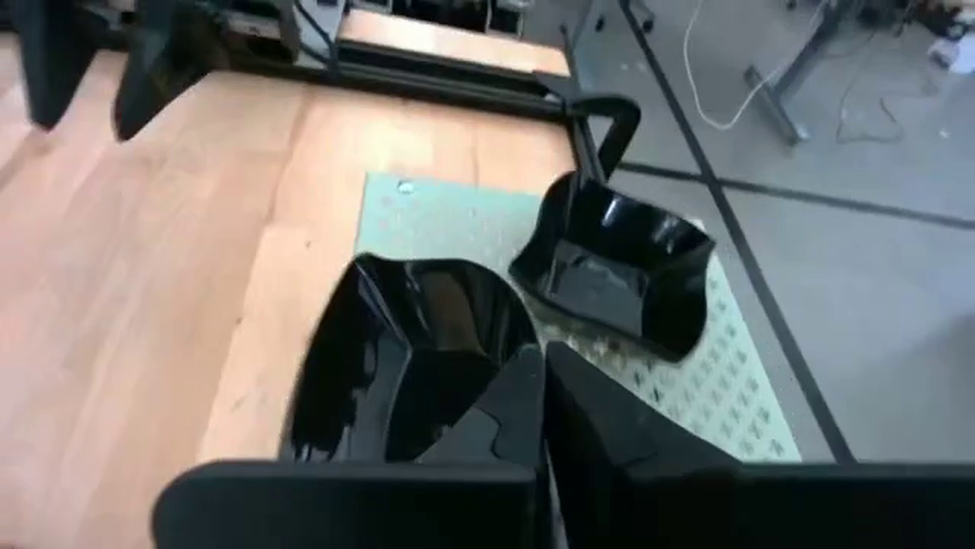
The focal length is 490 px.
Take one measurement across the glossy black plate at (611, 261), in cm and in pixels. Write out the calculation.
Physical size ~ 9.4 cm
Edge pixels: (536, 225), (706, 303)
Size in pixels = sqrt((706 - 536)**2 + (303 - 225)**2) = 187 px
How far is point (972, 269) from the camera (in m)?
2.230
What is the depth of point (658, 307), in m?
0.258
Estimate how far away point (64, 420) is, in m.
0.288
